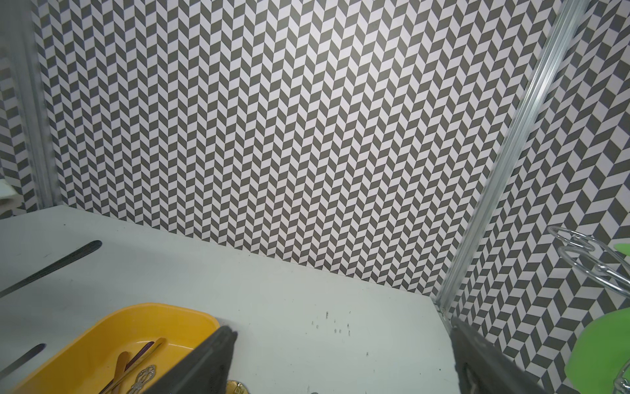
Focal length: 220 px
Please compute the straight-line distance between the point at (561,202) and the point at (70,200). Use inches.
Just about 47.5 in.
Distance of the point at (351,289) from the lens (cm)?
It's about 61.9 cm away.
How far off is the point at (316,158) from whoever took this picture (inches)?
The depth is 23.0 in.
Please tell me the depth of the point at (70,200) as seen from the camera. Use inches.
Around 25.5 in.
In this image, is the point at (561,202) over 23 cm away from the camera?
Yep.
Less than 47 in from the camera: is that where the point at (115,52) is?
Yep.
